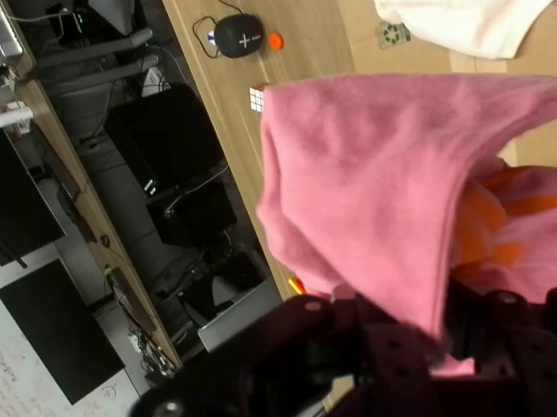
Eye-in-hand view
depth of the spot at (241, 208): 304 cm
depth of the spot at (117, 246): 272 cm
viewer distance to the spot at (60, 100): 305 cm
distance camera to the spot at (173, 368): 298 cm
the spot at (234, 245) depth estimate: 334 cm
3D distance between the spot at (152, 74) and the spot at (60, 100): 63 cm
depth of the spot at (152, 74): 300 cm
